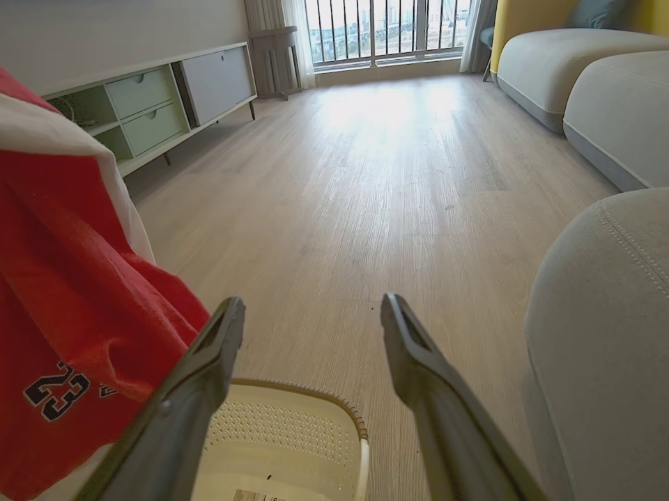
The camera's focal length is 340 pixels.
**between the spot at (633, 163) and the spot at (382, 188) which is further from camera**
spot at (382, 188)

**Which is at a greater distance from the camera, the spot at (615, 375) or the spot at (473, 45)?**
spot at (473, 45)

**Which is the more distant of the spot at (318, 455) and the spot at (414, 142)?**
spot at (414, 142)

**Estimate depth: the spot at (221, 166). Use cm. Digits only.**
178

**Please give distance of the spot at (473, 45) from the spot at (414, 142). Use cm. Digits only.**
201

